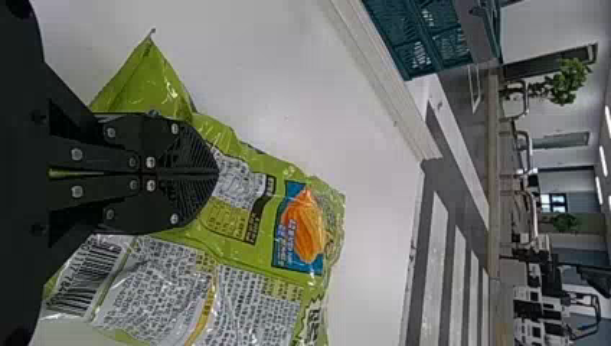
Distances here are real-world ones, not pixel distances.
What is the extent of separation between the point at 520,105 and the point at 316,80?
8.593 meters

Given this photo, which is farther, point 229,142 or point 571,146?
point 571,146

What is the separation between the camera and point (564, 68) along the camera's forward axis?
6706mm

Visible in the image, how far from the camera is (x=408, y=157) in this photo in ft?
1.958

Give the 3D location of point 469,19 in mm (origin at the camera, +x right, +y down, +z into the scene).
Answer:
(231, -222, 453)

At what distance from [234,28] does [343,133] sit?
192 millimetres

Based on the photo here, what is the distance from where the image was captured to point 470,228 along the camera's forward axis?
14.865 ft

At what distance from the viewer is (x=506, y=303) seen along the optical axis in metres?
6.276

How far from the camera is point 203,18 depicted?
0.828ft

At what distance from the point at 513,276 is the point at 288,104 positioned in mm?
6782

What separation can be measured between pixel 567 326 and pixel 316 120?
10.161m

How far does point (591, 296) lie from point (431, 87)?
32.691 feet

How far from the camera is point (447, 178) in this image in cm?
370.4

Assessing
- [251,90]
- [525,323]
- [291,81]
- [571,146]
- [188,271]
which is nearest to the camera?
[188,271]

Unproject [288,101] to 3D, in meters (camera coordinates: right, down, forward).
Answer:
(-0.023, -0.074, 0.330)

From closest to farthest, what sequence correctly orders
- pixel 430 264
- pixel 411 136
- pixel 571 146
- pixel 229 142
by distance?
pixel 229 142, pixel 411 136, pixel 430 264, pixel 571 146

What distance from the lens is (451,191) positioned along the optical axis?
3.825 m

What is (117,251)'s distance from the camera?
0.184 m

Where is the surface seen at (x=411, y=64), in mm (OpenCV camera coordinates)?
(187, -200, 579)

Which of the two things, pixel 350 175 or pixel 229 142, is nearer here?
pixel 229 142

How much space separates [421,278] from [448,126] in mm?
2056

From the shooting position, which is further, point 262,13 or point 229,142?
point 262,13

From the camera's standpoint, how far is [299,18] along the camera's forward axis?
35.5cm
